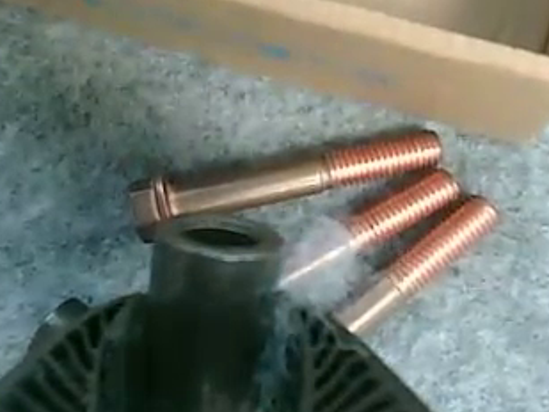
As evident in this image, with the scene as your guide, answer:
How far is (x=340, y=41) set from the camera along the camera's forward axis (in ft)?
0.50

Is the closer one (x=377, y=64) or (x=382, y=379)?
(x=382, y=379)

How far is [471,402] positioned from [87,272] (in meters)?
0.10

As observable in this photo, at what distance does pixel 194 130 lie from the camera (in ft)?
0.66

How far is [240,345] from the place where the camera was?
0.381ft

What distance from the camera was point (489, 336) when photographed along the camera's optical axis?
19.0 centimetres

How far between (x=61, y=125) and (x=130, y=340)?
0.10 m

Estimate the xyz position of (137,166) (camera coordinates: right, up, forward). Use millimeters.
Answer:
(-35, 10, 202)

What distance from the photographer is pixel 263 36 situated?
6.54 inches

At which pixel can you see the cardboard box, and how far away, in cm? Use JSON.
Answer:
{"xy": [247, 31], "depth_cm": 16.5}

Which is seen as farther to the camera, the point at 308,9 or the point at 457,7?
the point at 457,7

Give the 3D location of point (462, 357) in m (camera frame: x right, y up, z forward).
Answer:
(0.044, -0.035, 0.190)

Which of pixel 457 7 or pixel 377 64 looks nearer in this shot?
pixel 377 64

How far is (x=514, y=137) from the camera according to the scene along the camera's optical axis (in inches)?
7.34

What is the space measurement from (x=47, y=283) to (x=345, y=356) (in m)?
0.11

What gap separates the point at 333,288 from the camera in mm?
194

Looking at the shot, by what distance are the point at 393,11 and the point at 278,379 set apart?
113 mm

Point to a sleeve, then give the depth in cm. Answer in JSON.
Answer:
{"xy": [214, 260], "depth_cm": 11.1}

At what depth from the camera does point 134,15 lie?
18.2 centimetres
